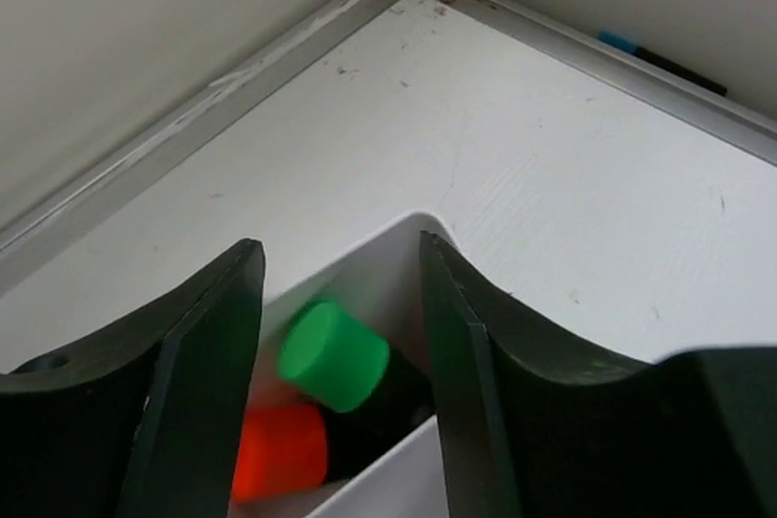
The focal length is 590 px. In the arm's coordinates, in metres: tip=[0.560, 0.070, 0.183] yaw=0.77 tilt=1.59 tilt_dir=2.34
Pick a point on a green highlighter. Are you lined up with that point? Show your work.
Green highlighter: at (334, 358)
Spot straight below the gripper: (348, 308)
Offset right in the image ≈ -0.004 m
Offset up in the image ≈ -0.014 m
Image right, in the arm's axes = (cos(yaw), sin(yaw)) = (cos(0.77), sin(0.77)) = (0.718, 0.696)
Image up, in the arm's axes = (-sin(yaw), cos(yaw)) = (-0.696, 0.718)
Move = offset right × image right + offset up × image up = -0.004 × (0.718, 0.696) + (-0.014) × (-0.696, 0.718) = (0.007, -0.013) m
New position = tip + move = (0.560, 0.070) + (0.007, -0.013) = (0.567, 0.057) m
Length of the move = √(0.007² + (-0.013)²) = 0.015 m
Lined up (within 0.02 m)? 0.015 < 0.02, so yes
